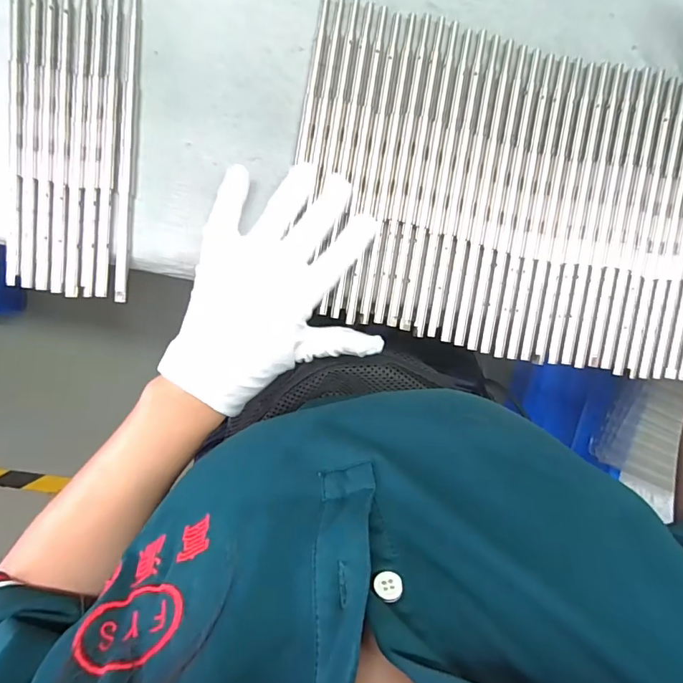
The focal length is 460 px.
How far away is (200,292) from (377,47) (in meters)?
0.206

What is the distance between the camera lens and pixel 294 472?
217mm

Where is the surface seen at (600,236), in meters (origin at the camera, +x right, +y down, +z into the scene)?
(0.184, -0.075, 0.322)

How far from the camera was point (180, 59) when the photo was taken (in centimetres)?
30.7

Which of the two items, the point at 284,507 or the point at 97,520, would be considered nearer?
the point at 284,507

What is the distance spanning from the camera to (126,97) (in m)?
0.304

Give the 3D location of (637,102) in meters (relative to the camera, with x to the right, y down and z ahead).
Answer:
(0.210, -0.170, 0.318)

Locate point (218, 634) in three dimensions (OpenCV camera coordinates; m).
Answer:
(-0.044, 0.105, 0.168)

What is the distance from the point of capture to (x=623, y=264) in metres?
0.324

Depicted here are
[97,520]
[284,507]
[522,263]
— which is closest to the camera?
[284,507]

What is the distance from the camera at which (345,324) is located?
320 mm

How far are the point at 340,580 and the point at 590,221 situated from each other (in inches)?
11.40

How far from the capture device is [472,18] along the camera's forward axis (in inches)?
12.27

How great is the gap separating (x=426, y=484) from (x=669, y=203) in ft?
0.922

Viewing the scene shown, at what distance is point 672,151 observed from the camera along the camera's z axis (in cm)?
32.0

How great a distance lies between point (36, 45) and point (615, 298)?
1.407 feet

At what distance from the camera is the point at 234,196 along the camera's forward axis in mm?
298

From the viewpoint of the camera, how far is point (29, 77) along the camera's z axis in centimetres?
29.8

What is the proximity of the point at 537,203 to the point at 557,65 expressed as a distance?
97 millimetres

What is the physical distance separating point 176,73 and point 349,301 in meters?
0.193

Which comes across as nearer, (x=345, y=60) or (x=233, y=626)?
(x=233, y=626)

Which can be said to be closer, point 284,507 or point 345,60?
point 284,507

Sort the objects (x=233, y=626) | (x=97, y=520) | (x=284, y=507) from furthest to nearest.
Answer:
(x=97, y=520) → (x=284, y=507) → (x=233, y=626)
